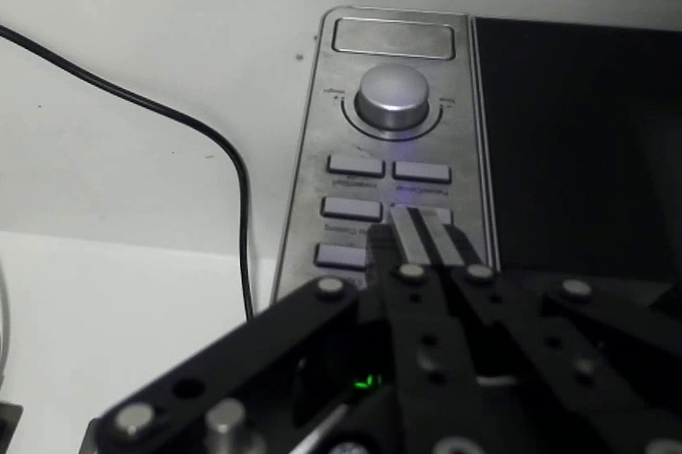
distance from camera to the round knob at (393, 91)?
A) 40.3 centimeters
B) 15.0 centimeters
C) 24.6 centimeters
C
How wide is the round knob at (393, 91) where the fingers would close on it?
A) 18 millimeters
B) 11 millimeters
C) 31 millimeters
C
